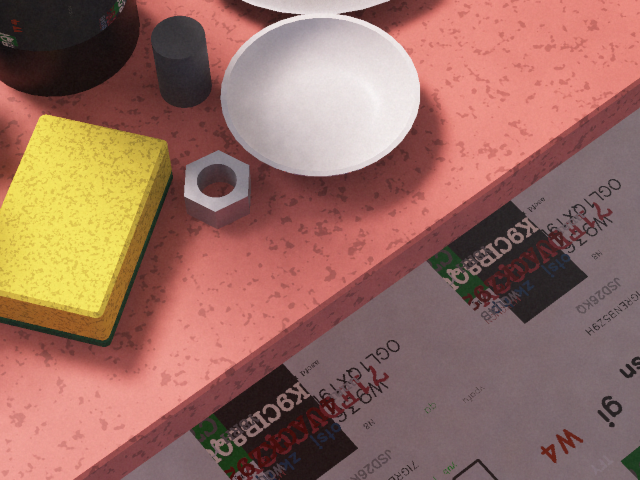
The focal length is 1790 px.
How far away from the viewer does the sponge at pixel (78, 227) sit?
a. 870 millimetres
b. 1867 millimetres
a.
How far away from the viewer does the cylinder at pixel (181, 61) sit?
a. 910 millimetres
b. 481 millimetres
a.
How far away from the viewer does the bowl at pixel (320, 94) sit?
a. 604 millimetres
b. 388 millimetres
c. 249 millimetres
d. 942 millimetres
d.
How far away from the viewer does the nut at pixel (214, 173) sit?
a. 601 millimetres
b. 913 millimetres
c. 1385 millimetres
b.
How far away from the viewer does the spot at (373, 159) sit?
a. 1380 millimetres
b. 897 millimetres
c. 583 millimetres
b.
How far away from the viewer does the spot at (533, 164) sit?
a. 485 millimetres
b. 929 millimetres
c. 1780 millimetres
b.
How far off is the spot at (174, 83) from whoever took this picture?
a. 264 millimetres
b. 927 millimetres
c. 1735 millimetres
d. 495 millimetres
b.
